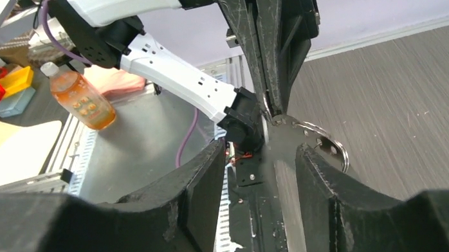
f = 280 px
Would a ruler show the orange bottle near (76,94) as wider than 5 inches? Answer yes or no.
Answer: no
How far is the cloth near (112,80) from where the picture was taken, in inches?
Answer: 33.0 inches
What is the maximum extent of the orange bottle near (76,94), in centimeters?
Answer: 20.7 centimeters
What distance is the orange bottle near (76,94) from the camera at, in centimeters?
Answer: 66.0 centimeters
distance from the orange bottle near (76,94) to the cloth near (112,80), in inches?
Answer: 7.4 inches
